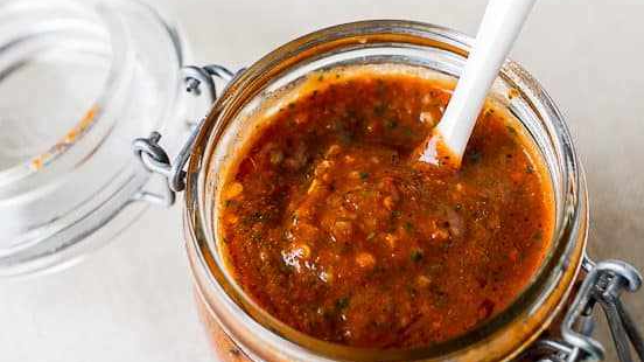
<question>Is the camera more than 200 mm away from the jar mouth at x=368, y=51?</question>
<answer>Yes</answer>
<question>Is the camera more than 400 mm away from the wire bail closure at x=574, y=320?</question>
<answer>No</answer>
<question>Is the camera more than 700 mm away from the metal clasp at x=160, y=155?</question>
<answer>No</answer>
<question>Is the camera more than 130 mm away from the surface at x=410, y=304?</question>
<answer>Yes</answer>
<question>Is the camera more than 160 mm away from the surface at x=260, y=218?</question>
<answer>Yes</answer>
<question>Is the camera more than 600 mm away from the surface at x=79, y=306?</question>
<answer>No</answer>
